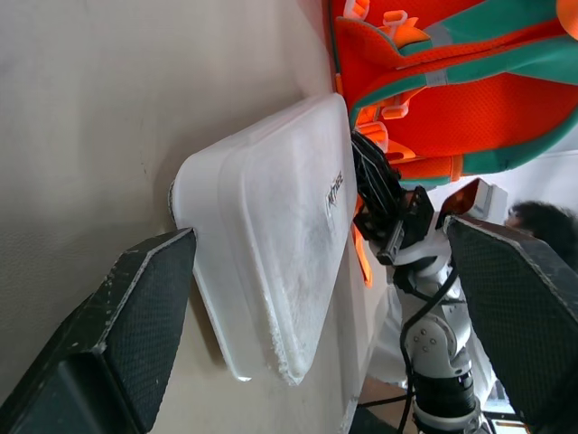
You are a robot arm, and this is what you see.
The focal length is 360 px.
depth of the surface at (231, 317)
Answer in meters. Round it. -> 0.11 meters
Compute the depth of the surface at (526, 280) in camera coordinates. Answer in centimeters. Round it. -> 7 centimeters
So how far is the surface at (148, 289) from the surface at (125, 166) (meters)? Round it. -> 0.05 meters
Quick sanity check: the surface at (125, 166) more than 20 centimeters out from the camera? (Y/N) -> N
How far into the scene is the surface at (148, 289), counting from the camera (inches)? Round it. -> 3 inches
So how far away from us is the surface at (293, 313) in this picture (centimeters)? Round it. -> 12 centimeters
